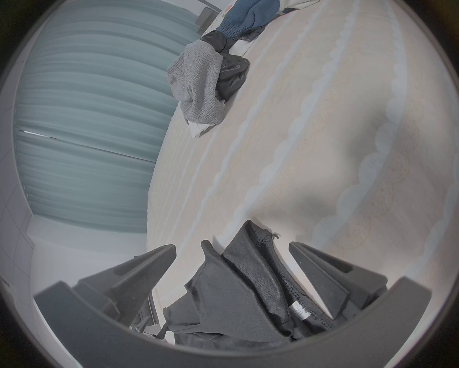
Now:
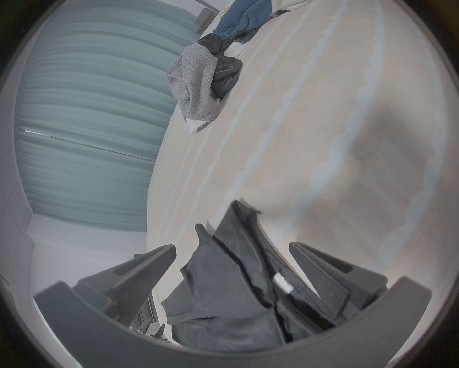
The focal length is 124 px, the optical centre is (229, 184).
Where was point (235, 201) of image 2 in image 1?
[248, 222]
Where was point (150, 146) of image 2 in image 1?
[150, 147]
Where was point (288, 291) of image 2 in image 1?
[305, 317]
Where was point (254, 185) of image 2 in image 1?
[270, 204]
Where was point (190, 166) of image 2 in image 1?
[193, 173]
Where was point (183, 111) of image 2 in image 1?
[185, 114]
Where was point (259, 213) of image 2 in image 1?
[275, 236]
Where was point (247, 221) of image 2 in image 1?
[262, 245]
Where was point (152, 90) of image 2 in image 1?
[152, 90]
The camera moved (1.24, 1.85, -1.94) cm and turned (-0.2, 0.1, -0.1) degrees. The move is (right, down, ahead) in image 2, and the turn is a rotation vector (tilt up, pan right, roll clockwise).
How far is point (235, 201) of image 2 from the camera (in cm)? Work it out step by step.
Match in image 1: (248, 222)
Lens distortion: small
Corrected for the turn = (248, 222) rotated by (0.2, -0.1, 0.1) degrees = (248, 222)
Shift in y = 222 − 201 = 21 px
Pixels from centre = 222 − 184 = 38 px
Depth = (focal length × move down − pixels from centre × move ahead) / shift = (124 × 1.85 − 38 × (-1.94)) / 21 = (229.4 − (-73.72)) / 21 = 303.12 / 21 = 14.4 cm
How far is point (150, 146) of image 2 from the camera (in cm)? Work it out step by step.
Match in image 1: (150, 147)
Lens distortion: too large to triangulate
Estimated depth ≈ 128.3 cm
